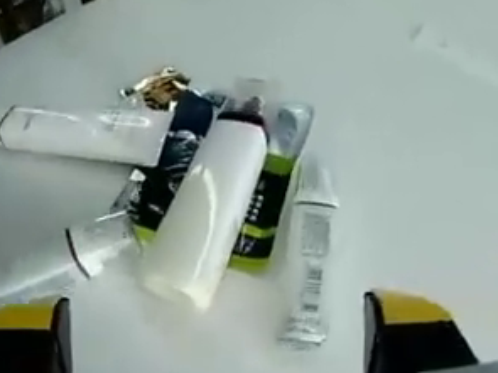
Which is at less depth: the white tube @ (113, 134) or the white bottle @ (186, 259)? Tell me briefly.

The white bottle.

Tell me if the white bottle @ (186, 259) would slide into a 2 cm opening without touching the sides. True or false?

false

